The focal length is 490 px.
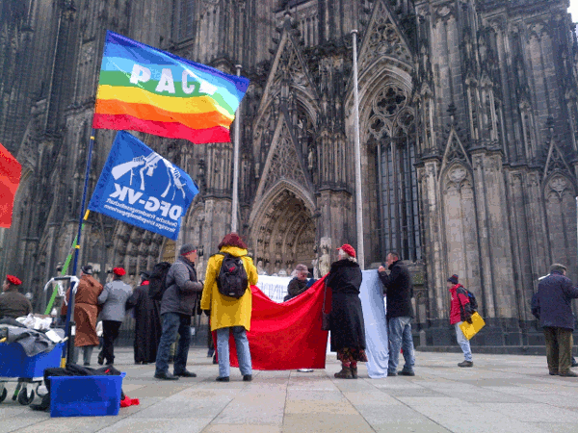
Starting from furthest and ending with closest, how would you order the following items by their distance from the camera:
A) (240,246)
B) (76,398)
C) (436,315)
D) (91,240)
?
(91,240)
(436,315)
(240,246)
(76,398)

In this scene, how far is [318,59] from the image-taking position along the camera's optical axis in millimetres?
23203

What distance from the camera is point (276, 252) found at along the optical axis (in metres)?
22.4

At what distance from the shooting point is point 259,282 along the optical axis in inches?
495

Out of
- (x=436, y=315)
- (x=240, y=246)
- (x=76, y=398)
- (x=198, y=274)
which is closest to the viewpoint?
(x=76, y=398)

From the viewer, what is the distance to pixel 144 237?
25641 mm

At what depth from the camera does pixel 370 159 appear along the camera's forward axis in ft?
69.3

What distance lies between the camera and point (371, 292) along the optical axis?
8.12 meters

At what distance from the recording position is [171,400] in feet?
15.5

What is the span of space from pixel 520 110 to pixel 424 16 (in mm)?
5078

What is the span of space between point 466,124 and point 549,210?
13.9ft

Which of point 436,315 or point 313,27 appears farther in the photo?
point 313,27

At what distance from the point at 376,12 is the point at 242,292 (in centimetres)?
1845

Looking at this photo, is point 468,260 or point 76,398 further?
point 468,260

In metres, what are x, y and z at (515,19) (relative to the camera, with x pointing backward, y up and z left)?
(-19.31, 7.72, -8.89)

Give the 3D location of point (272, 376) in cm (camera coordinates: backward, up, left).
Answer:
(-737, -240, 25)

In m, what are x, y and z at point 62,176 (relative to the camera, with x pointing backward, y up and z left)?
(-26.62, 2.16, 12.26)

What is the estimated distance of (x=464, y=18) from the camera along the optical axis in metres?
17.9

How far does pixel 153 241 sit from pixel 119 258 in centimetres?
187

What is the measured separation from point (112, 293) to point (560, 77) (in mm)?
17418

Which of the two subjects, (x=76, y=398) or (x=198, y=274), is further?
(x=198, y=274)

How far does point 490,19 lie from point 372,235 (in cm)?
954

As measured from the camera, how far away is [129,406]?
4.42 metres
